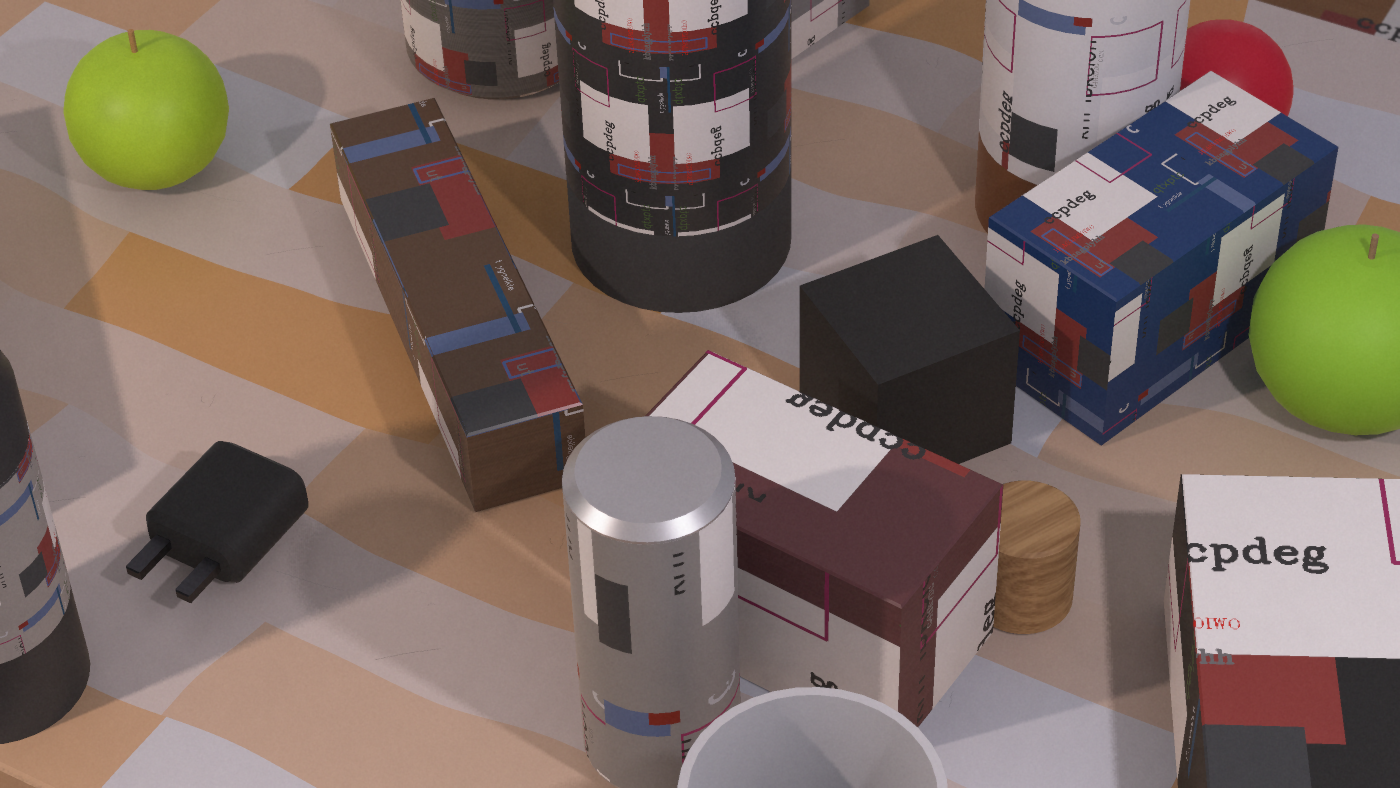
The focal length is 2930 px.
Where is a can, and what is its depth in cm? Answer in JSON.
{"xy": [652, 593], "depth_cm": 89.5}
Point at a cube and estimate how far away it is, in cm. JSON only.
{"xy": [913, 350], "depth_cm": 103.7}
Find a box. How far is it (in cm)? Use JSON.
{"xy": [846, 543], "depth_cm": 94.8}
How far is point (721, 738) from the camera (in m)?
0.867
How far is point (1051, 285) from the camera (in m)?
1.054
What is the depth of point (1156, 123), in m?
1.096
